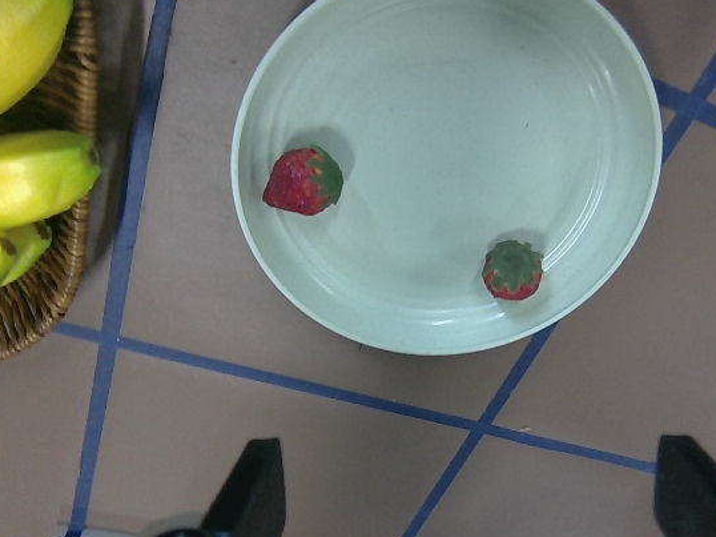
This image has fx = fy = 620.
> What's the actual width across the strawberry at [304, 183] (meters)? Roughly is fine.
0.03 meters.
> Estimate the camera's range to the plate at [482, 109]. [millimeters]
286 millimeters.
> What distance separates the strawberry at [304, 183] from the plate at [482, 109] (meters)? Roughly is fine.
0.09 meters.
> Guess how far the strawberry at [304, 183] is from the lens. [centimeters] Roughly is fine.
27 centimeters.
